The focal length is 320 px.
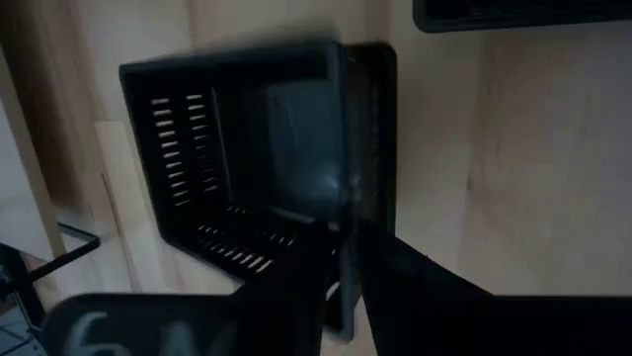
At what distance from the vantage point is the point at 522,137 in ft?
0.556

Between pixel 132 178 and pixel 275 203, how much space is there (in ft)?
0.544

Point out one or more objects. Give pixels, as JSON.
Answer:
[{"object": "black mesh basket", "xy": [256, 169]}]

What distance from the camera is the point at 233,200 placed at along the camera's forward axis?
0.781 feet

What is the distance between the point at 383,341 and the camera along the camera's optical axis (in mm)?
79

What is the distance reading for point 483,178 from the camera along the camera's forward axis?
184mm

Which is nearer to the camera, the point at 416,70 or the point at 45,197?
the point at 416,70

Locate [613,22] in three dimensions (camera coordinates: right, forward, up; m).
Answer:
(0.131, 0.141, 0.070)

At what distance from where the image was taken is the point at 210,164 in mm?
222

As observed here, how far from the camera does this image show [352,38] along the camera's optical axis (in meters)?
0.185

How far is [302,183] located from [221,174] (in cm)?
6.3

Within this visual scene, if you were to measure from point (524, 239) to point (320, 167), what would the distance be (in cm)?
12.8

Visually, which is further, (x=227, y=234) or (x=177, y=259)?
(x=177, y=259)

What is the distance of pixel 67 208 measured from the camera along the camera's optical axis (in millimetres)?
363

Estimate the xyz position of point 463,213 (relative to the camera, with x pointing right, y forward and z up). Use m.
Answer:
(0.089, 0.195, -0.020)

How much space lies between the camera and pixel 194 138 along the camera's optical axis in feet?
0.688

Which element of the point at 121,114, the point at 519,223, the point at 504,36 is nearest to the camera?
the point at 504,36

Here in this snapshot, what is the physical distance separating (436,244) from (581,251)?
3.01 inches
